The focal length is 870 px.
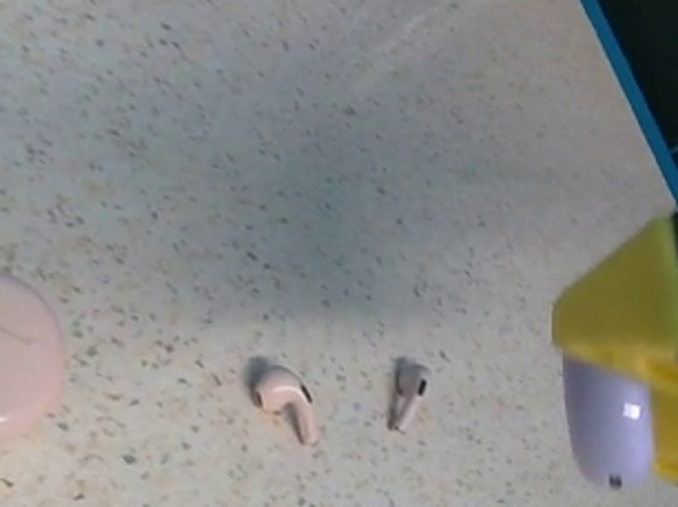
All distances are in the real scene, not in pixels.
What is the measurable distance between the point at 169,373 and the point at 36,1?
0.483ft

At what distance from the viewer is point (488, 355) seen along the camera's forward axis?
43.2 cm

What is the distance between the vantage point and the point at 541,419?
442mm

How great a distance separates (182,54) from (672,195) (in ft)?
1.69

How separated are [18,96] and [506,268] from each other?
0.913 feet

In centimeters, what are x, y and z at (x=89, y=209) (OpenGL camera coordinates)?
(-8.5, 1.6, -30.1)

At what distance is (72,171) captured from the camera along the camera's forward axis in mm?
302

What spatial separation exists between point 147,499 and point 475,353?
19.6 centimetres

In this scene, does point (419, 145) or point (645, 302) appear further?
point (419, 145)

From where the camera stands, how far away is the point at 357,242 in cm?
39.6

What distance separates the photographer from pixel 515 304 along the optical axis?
1.536ft

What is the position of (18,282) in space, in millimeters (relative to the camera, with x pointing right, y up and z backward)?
(-91, -8, -252)

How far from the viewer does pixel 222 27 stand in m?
0.39

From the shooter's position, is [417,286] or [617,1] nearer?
[417,286]

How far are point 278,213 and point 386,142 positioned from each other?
0.10 meters

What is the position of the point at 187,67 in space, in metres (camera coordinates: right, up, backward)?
(-0.064, 0.079, -0.363)

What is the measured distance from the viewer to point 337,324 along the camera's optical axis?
364 millimetres

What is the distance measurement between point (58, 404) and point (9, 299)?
0.04 metres

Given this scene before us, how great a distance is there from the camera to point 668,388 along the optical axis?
0.643ft

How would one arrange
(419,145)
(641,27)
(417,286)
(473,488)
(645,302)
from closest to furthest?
(645,302) → (473,488) → (417,286) → (419,145) → (641,27)

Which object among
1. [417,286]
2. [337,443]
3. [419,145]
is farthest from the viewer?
[419,145]

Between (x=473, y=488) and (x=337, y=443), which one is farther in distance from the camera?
(x=473, y=488)

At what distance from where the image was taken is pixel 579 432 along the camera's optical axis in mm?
211
